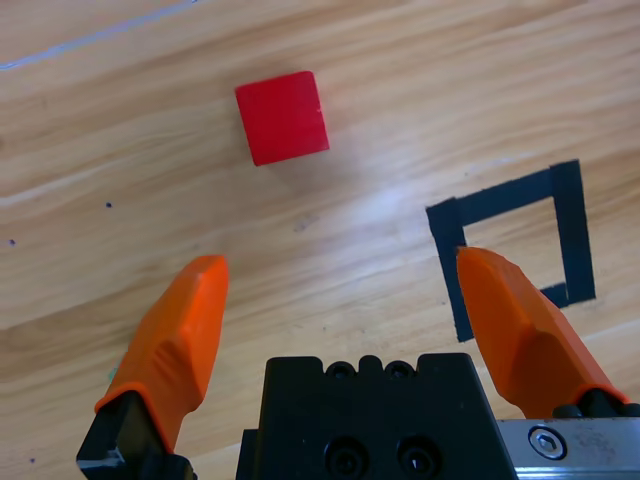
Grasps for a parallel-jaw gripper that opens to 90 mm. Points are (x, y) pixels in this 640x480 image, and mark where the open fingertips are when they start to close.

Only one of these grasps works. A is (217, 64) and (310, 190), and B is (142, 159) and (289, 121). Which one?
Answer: A

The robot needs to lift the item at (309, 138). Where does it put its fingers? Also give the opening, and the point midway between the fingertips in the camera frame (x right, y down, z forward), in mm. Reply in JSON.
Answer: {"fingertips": [[231, 133], [337, 108]], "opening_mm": 62, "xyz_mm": [-20, -70, 225]}

